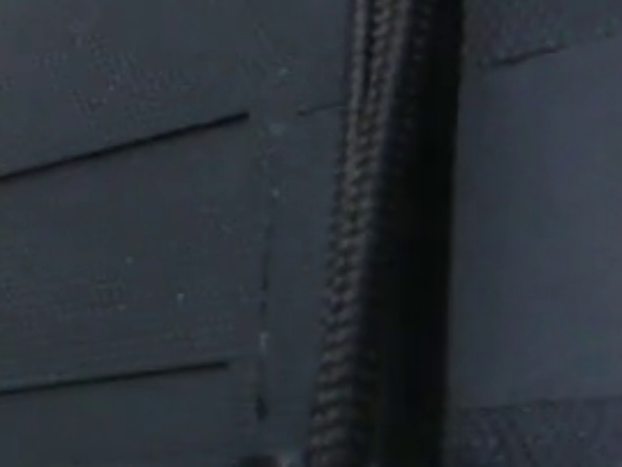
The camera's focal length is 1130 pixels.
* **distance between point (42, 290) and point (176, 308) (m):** 0.028
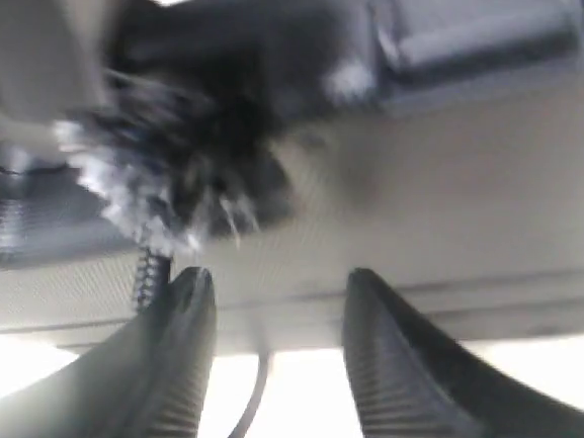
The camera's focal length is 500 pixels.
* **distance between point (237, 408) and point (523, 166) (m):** 0.237
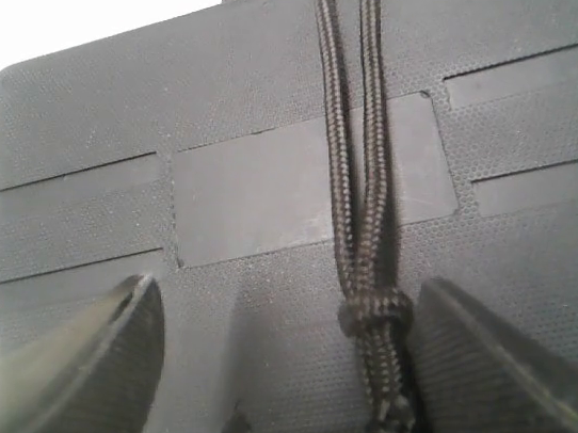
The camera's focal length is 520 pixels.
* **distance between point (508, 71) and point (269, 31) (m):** 0.078
